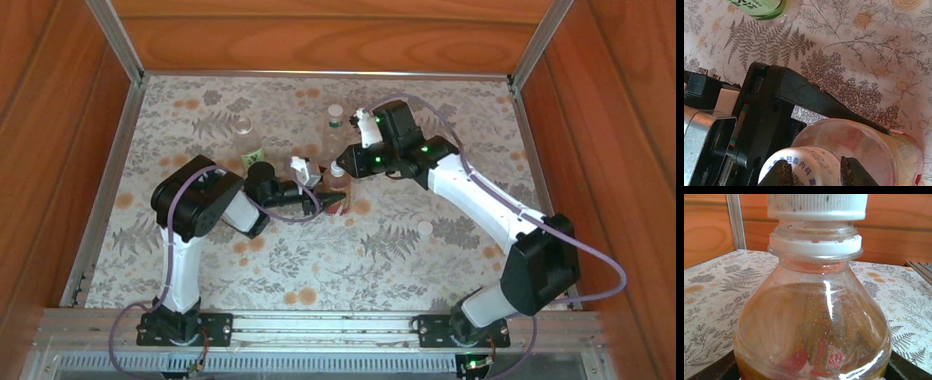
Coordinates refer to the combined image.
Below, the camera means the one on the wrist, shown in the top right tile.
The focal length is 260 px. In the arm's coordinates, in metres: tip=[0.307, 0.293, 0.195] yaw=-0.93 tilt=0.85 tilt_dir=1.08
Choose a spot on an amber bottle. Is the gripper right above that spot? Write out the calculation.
Amber bottle: pixel (891, 155)
Going straight down, the gripper lands at: (817, 171)
Offset right in the image ≈ 0.018 m
Offset up in the image ≈ 0.006 m
Image right, in the arm's axes = (cos(yaw), sin(yaw)) = (cos(-0.93), sin(-0.93)) = (0.598, -0.802)
Image up, in the arm's axes = (-sin(yaw), cos(yaw)) = (0.802, 0.598)
Move = offset right × image right + offset up × image up = 0.018 × (0.598, -0.802) + 0.006 × (0.802, 0.598) = (0.016, -0.011) m
Target = tip + move = (0.307, 0.293) + (0.016, -0.011) = (0.323, 0.282) m
Distance to move = √(0.016² + (-0.011)²) = 0.019 m
Lined up (within 0.02 m)? 0.019 < 0.02, so yes
